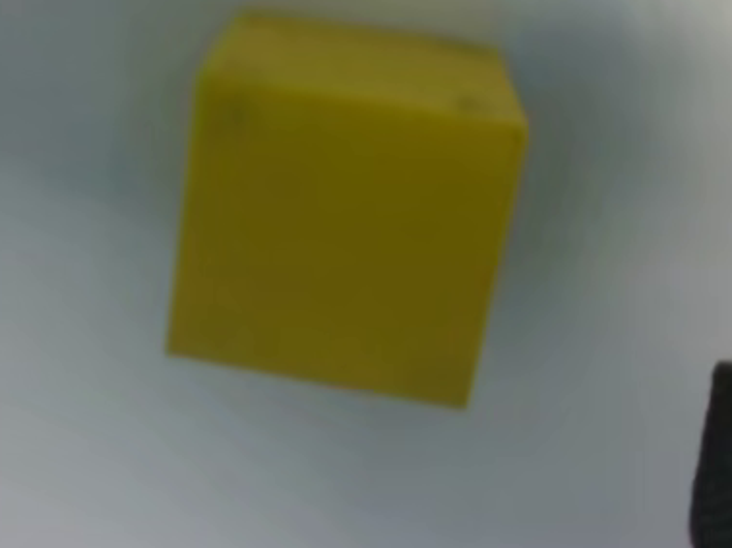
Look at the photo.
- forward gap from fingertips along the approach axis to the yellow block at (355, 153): 0.036 m
